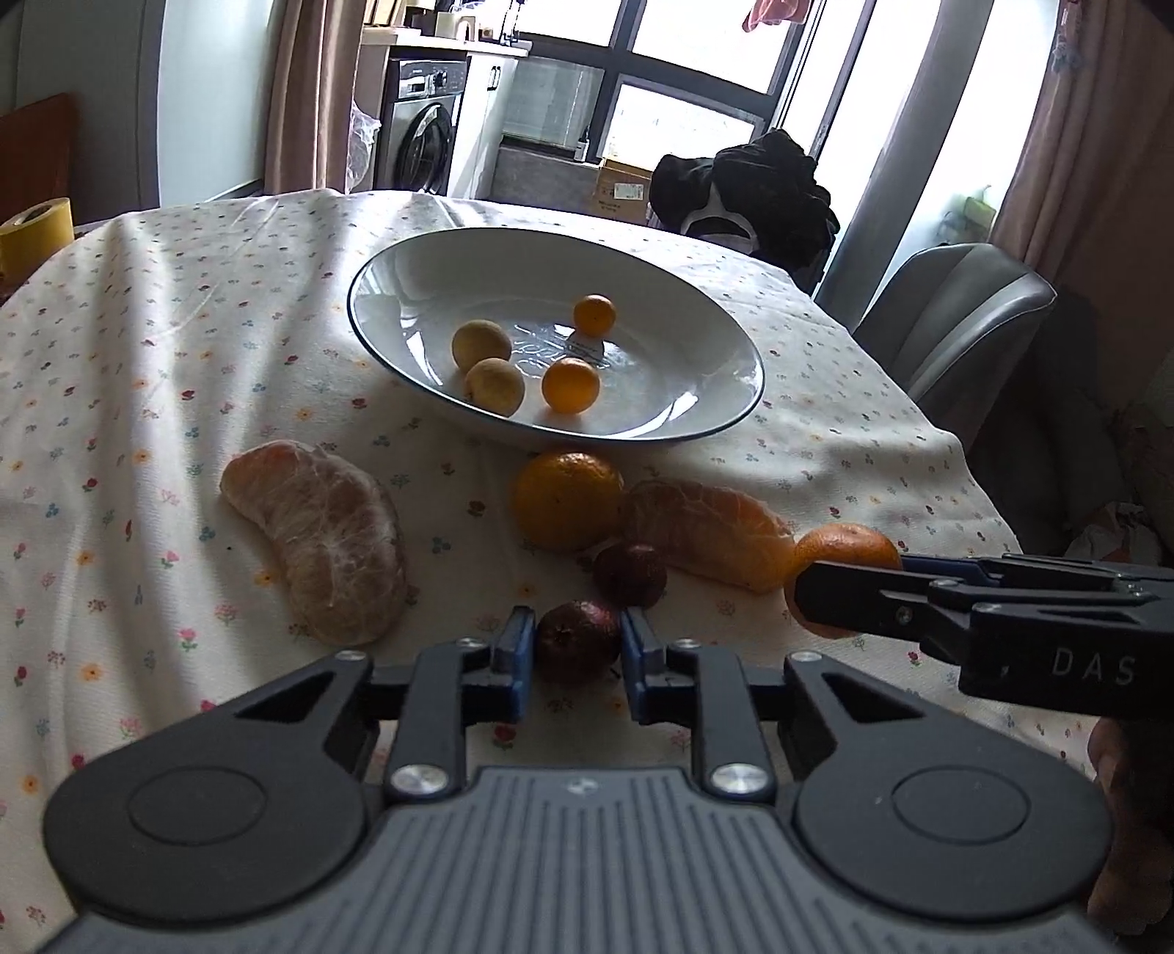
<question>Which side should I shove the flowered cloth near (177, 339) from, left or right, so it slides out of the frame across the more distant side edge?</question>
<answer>Left</answer>
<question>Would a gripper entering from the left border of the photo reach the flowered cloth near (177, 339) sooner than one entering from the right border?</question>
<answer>Yes</answer>
